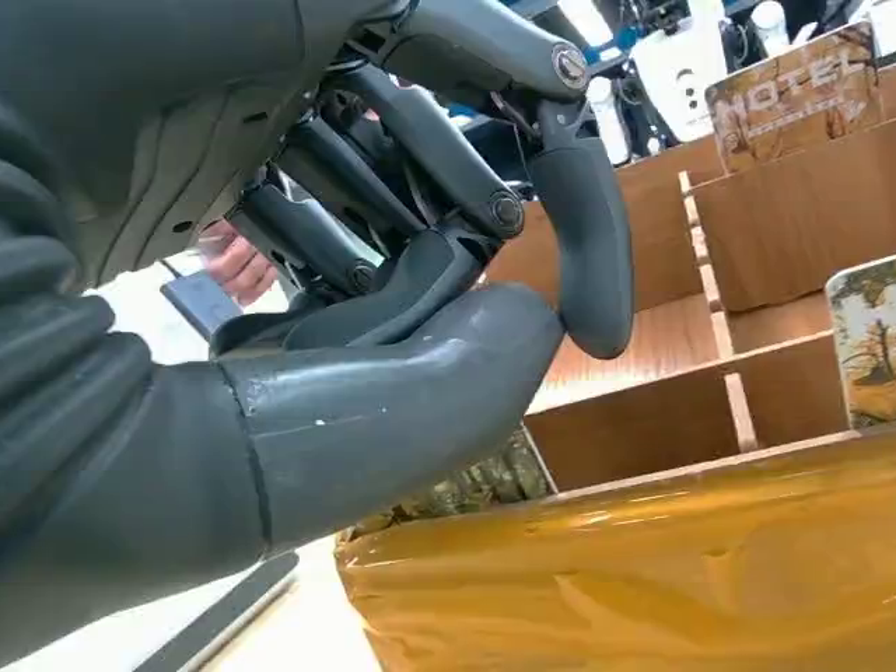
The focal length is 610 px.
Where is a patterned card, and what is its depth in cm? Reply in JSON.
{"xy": [800, 98], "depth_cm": 20.0}
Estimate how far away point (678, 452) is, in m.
0.147
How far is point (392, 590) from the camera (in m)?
0.139
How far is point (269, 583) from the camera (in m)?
0.287
